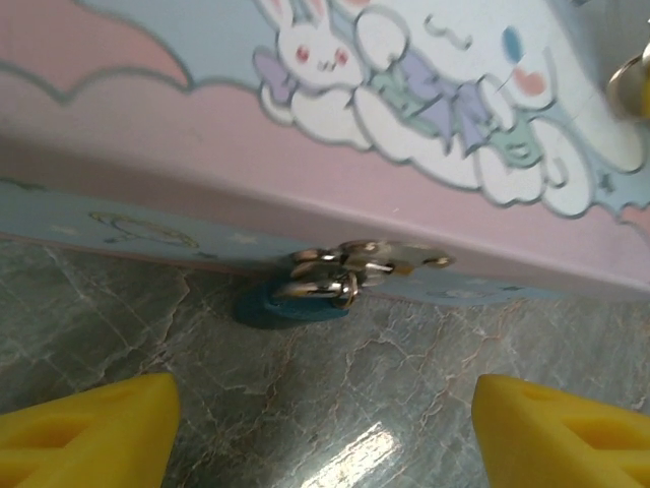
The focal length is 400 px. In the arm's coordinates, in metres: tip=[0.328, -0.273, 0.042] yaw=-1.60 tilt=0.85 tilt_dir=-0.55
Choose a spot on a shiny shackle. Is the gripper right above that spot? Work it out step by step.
Shiny shackle: pixel (327, 288)
Where the gripper would land: (275, 383)
Offset right in the image ≈ -0.006 m (as if seen from straight overhead; perspective puts the point's pixel right of the landing spot)
Offset up in the image ≈ 0.023 m
Image right, in the arm's axes = (cos(yaw), sin(yaw)) = (cos(-1.60), sin(-1.60)) = (-0.029, -1.000)
Image up, in the arm's axes = (-sin(yaw), cos(yaw)) = (1.000, -0.029)
Move = offset right × image right + offset up × image up = -0.006 × (-0.029, -1.000) + 0.023 × (1.000, -0.029) = (0.023, 0.005) m
Goal = tip + move = (0.328, -0.273) + (0.023, 0.005) = (0.351, -0.268) m
Distance to move = √(0.023² + 0.005²) = 0.024 m
Lined up (within 0.02 m)? 0.024 ≥ 0.02, so no
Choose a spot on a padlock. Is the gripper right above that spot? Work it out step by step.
Padlock: pixel (289, 301)
Where the gripper would land: (275, 383)
Offset right in the image ≈ -0.010 m (as if seen from straight overhead; perspective puts the point's pixel right of the landing spot)
Offset up in the image ≈ 0.021 m
Image right, in the arm's axes = (cos(yaw), sin(yaw)) = (cos(-1.60), sin(-1.60)) = (-0.029, -1.000)
Image up, in the arm's axes = (-sin(yaw), cos(yaw)) = (1.000, -0.029)
Move = offset right × image right + offset up × image up = -0.010 × (-0.029, -1.000) + 0.021 × (1.000, -0.029) = (0.021, 0.009) m
Goal = tip + move = (0.328, -0.273) + (0.021, 0.009) = (0.349, -0.264) m
Distance to move = √(0.021² + 0.009²) = 0.023 m
Lined up (within 0.02 m)? 0.023 ≥ 0.02, so no
